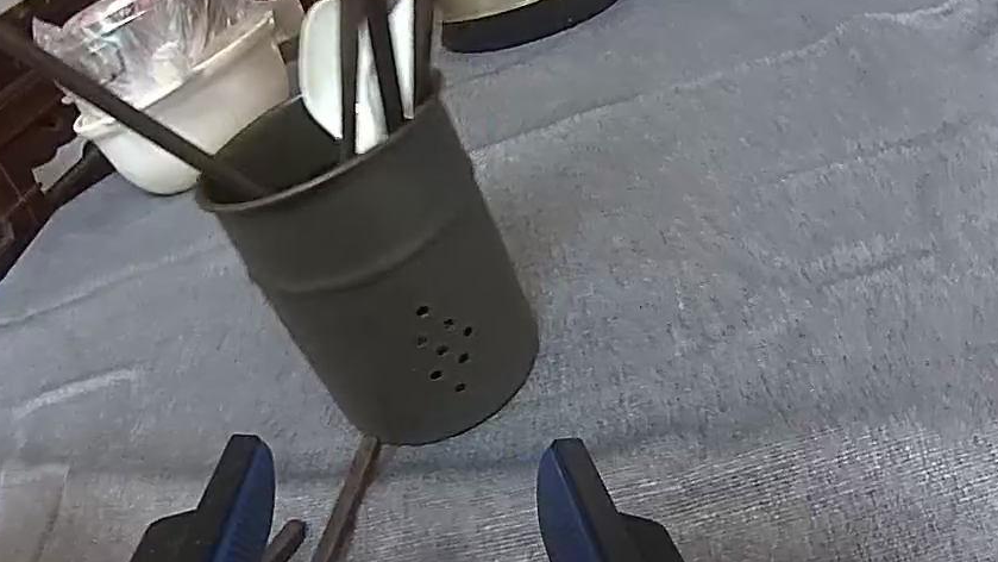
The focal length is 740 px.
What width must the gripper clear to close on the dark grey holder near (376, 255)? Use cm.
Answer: Approximately 6.5 centimeters
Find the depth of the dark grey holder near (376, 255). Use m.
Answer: Approximately 0.183 meters
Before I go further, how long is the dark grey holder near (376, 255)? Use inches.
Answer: Approximately 4.5 inches
